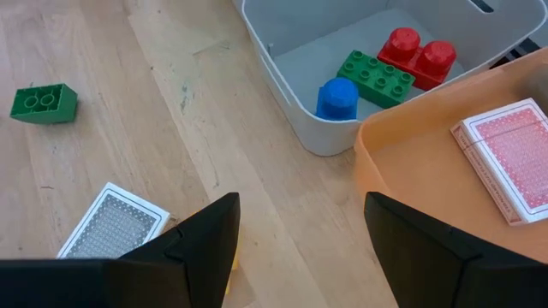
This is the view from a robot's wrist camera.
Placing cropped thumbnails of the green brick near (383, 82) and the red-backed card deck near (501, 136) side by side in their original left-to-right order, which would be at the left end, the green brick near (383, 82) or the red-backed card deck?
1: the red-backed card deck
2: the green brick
2
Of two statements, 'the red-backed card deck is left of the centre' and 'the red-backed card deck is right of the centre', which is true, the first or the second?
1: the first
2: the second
2
